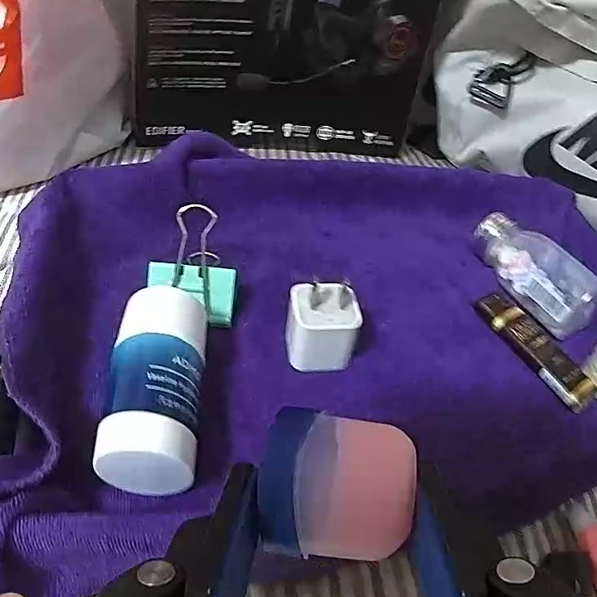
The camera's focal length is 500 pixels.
Question: For a narrow frame that holds only half the photo, right or left, which half should go in so the white-and-blue bottle at (153, 389) is included?
Answer: left

Question: A sideways reach starts at the white charger plug and ends at the white-and-blue bottle at (153, 389). Which image direction is that, left or right?
Answer: left

